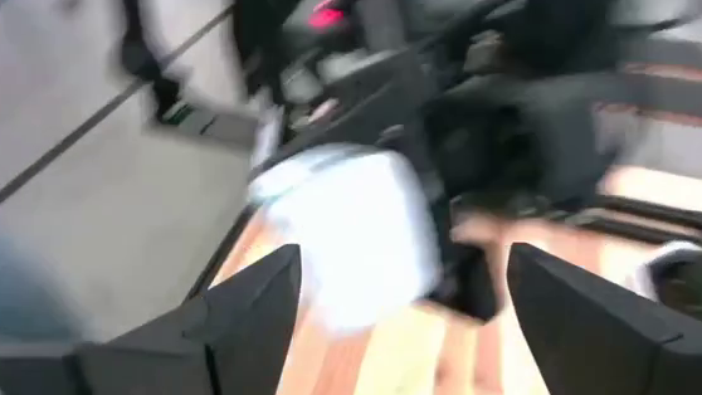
Is the distance from the camera to the spot at pixel (488, 283) smaller than the distance from the camera to the spot at pixel (672, 196)? Write 1 for yes and 0 for no.
1
Say how far the spot at pixel (672, 196) is from the spot at pixel (513, 385). Answer in a sentence.
The vector from the spot at pixel (672, 196) to the spot at pixel (513, 385) has a length of 46.6 centimeters.
what depth is the spot at pixel (664, 258) at
Answer in a sentence.
In this image, the depth of the spot at pixel (664, 258) is roughly 43.5 centimeters.
Measure the straight-line distance from the spot at pixel (664, 258) to the spot at pixel (488, 283). Answer in a sentence.
As the crow flies, the spot at pixel (664, 258) to the spot at pixel (488, 283) is 35.4 centimeters.
What's the range from the camera to the spot at pixel (71, 269)? Answer in a sentence.
From the viewpoint of this photo, the spot at pixel (71, 269) is 163.3 centimeters away.
